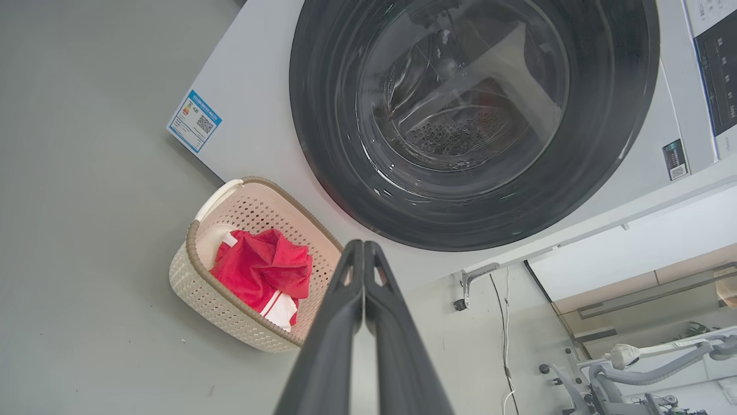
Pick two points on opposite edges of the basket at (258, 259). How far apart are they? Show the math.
Actual size ≈ 22.4 cm
Edge pixels: (223, 330), (290, 197)
Apparent size = √((290 - 223)² + (330 - 197)²) = 149 px
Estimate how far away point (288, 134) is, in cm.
45.0
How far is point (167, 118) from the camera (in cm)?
53.6
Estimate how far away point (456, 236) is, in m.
0.442
